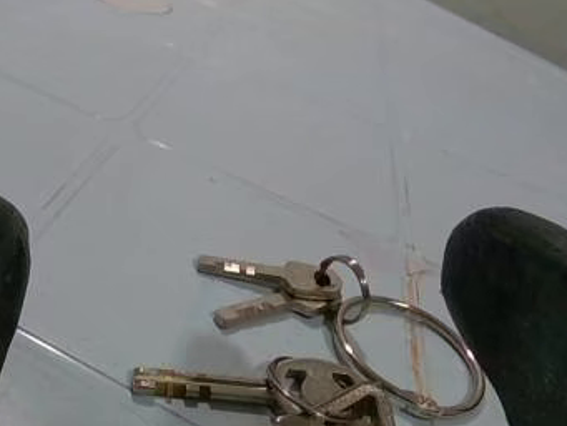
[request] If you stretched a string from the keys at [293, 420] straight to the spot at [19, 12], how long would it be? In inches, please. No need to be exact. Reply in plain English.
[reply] It comes to 11 in.
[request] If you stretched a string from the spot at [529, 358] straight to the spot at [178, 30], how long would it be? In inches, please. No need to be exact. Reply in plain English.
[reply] It comes to 13 in.
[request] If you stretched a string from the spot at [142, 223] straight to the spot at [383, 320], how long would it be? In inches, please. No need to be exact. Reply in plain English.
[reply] It comes to 3 in.
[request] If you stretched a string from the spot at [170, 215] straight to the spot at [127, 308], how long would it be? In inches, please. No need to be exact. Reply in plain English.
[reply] It comes to 2 in.
